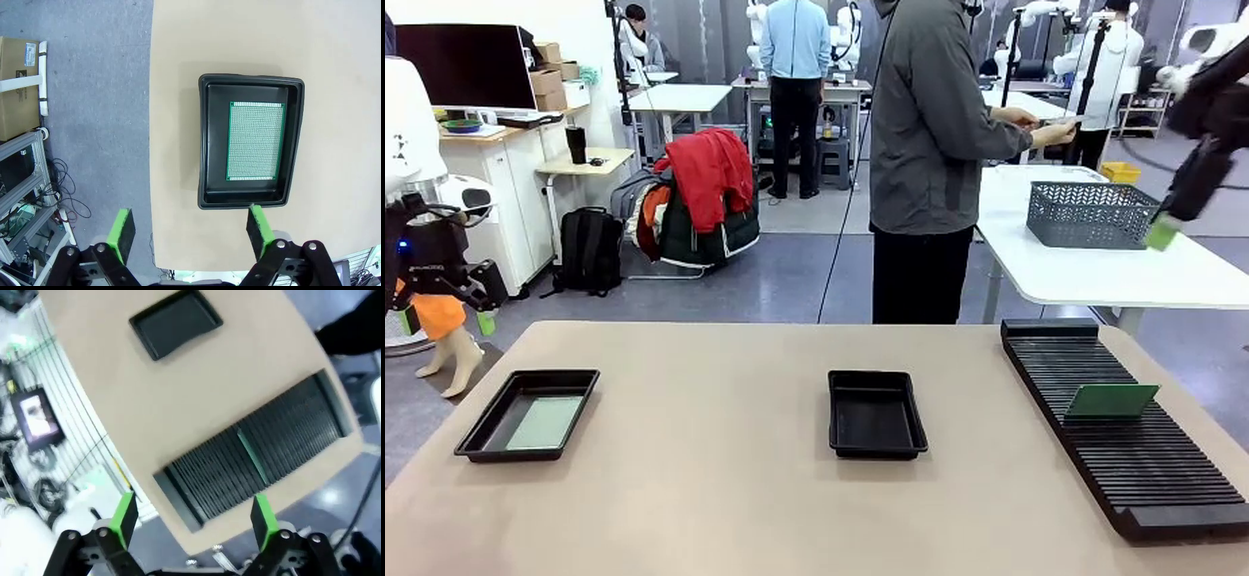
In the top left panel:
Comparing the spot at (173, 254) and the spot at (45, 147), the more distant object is the spot at (45, 147).
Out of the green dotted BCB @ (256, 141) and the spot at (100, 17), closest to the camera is the green dotted BCB @ (256, 141).
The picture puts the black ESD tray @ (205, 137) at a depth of two hundred seventy-five millimetres.
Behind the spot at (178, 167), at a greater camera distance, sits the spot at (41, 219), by eight hundred twenty-six millimetres.
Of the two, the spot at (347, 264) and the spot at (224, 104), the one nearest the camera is the spot at (224, 104).
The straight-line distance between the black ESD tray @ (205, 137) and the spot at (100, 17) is one thousand one hundred sixty-one millimetres.
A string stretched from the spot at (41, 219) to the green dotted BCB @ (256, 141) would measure one thousand four hundred eighty millimetres.
